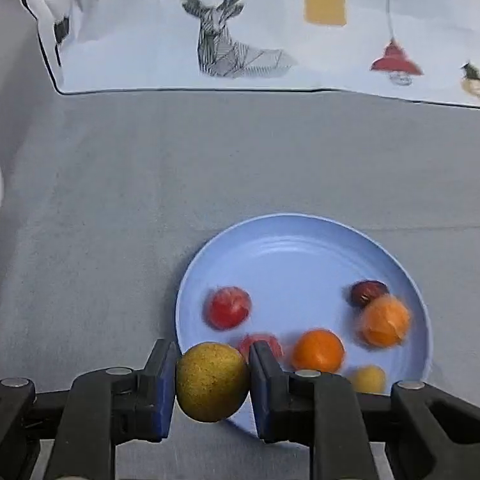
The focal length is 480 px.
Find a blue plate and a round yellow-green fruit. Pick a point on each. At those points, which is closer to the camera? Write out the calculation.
Blue plate: at (293, 251), depth ≈ 40.1 cm
Round yellow-green fruit: at (211, 382), depth ≈ 12.7 cm
Compare the depths: 12.7 < 40.1
Closer: round yellow-green fruit
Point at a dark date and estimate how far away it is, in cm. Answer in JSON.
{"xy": [368, 293], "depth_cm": 36.7}
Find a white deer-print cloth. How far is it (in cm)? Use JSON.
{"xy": [293, 21], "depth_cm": 59.2}
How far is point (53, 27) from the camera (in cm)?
48.2
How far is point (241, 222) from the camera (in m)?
0.391
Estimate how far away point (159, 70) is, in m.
0.557
